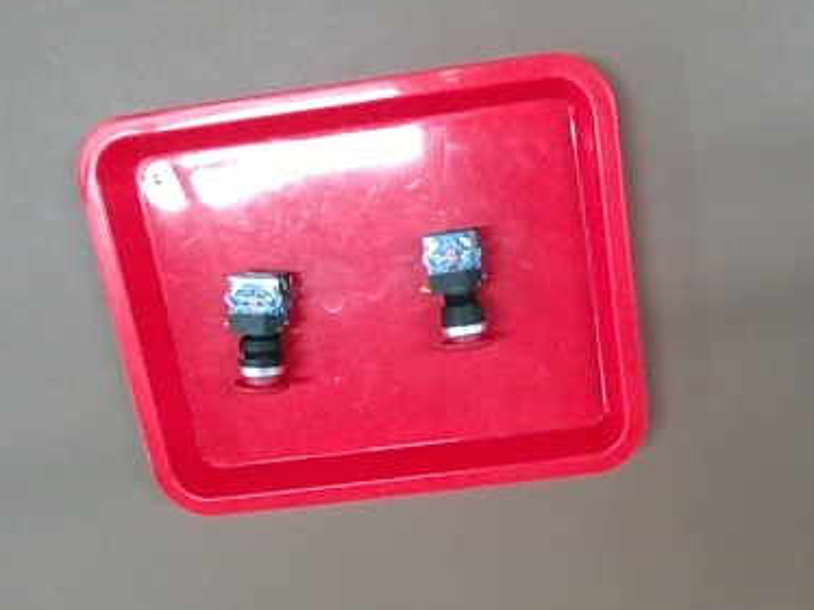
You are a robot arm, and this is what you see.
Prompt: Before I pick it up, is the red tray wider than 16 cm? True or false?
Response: true

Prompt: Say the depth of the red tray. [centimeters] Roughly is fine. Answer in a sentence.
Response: Relative to the camera, the red tray sits at a depth of 54 cm.

